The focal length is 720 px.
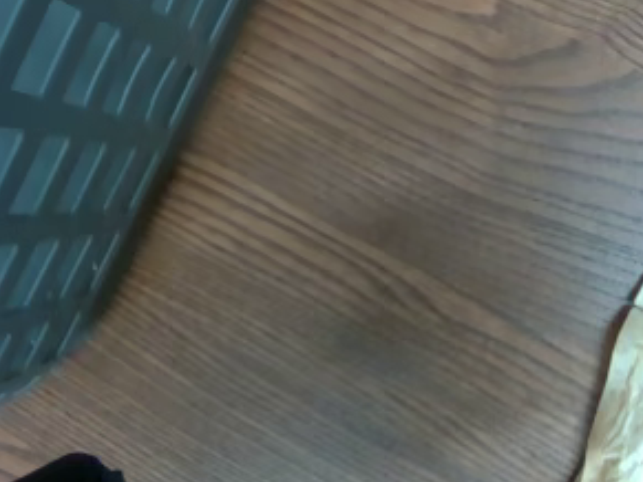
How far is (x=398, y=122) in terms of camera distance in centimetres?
32.2

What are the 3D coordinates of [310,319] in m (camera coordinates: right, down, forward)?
(-0.004, 0.036, 0.335)

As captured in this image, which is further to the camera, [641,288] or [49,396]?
[49,396]

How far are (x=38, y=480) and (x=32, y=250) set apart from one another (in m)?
0.17

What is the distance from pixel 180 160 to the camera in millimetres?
351

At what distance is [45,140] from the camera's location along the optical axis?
23.0 centimetres

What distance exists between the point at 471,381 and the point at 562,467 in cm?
5.6

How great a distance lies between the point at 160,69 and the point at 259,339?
5.09 inches

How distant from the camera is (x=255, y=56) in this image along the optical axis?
34.0 centimetres

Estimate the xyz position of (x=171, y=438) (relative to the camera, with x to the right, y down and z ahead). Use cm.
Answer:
(-6.8, 9.3, 35.5)

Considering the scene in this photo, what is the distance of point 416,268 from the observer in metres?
0.32

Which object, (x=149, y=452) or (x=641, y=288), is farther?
(x=149, y=452)

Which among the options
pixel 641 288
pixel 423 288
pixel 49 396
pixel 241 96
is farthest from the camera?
pixel 49 396

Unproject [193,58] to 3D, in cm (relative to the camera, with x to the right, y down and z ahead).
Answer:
(-4.9, -7.2, 30.0)

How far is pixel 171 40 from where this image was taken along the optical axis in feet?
0.90

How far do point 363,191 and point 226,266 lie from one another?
0.239ft

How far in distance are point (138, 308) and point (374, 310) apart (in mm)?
113

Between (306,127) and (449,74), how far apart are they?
0.07m

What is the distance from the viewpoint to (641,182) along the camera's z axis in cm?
29.3

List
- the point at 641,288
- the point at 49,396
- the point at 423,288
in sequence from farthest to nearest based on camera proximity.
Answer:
1. the point at 49,396
2. the point at 423,288
3. the point at 641,288

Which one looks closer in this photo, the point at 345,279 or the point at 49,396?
the point at 345,279

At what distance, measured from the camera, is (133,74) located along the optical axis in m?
0.26

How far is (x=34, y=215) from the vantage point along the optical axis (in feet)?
0.80
